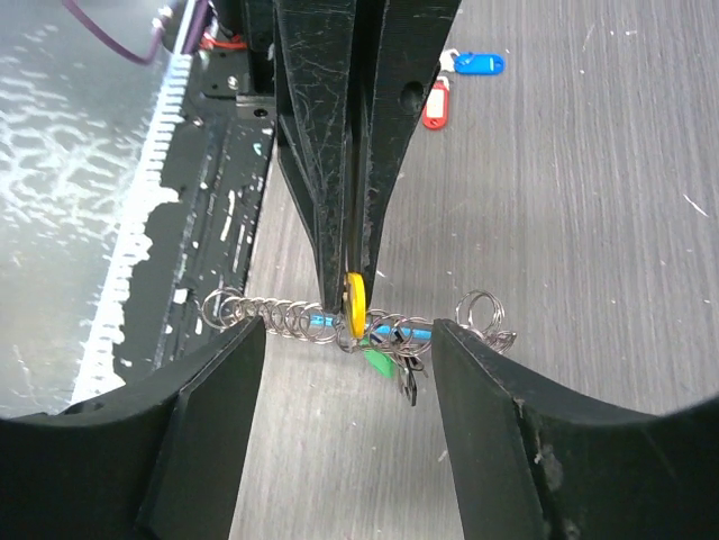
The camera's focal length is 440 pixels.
Operator: Please tell me whether the spot at pixel 629,142 or the spot at pixel 192,471 is farther from the camera. Format: JSON
Robot: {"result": "spot at pixel 629,142"}
Operator: How far does the camera sit from the spot at pixel 21,106 in mm? Format: JSON
Robot: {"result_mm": 465}
Operator: Estimate the extra distance from the camera to the spot at pixel 560,168 compared with the spot at pixel 281,128. I need it in mm. Format: JSON
Robot: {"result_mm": 211}
Operator: Can you tell how far the spot at pixel 455,134 is from the camera in mm? Format: JSON
Robot: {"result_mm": 410}
Operator: The spot at pixel 249,296 is how far from the camera in mm? Format: JSON
Robot: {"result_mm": 381}
Operator: Please compute the straight-line distance between the spot at pixel 455,134 and the spot at pixel 249,296. I need it in mm. Format: JSON
Robot: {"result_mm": 239}
